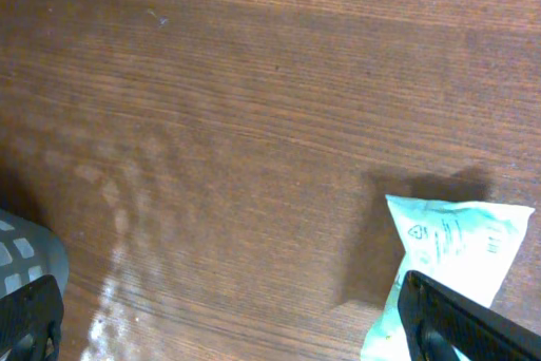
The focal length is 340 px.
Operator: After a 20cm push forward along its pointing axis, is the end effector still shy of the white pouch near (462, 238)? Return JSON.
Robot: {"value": false}
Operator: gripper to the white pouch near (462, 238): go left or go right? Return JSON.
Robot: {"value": "right"}
